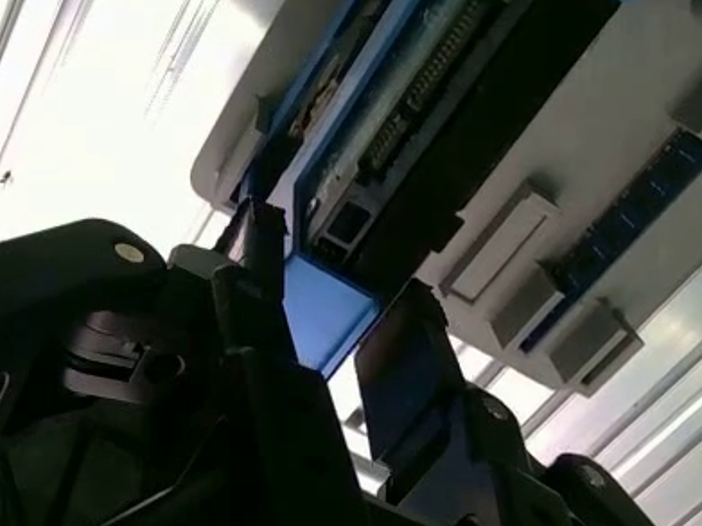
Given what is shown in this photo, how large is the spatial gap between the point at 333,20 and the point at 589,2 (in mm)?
147

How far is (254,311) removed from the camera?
4.17 inches

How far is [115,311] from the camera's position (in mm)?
98

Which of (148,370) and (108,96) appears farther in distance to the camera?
(108,96)

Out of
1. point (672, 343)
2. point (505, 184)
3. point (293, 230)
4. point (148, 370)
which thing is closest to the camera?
point (148, 370)

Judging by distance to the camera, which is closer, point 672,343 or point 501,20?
point 501,20

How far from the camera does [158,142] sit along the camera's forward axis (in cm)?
29.0

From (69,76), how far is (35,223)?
67 millimetres

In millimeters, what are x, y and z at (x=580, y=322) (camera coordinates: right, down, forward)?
(104, 27, 333)

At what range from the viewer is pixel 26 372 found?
0.090 metres

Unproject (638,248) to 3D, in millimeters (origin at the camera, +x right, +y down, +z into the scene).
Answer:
(123, -6, 321)

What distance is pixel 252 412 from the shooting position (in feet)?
0.267

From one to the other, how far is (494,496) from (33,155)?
258 mm

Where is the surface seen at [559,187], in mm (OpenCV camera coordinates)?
(84, -30, 303)

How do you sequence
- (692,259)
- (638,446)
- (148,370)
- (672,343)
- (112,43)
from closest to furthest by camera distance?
1. (148,370)
2. (112,43)
3. (692,259)
4. (672,343)
5. (638,446)

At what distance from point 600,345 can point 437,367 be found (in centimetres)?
21.1

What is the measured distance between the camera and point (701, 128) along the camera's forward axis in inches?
10.85

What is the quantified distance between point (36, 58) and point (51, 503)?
1.186 meters

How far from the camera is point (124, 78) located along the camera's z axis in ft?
0.913

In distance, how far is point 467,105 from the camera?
0.133 metres

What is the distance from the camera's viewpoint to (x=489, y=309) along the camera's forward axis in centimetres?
32.4

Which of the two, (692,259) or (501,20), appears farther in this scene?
(692,259)

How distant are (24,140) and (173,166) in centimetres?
6.2
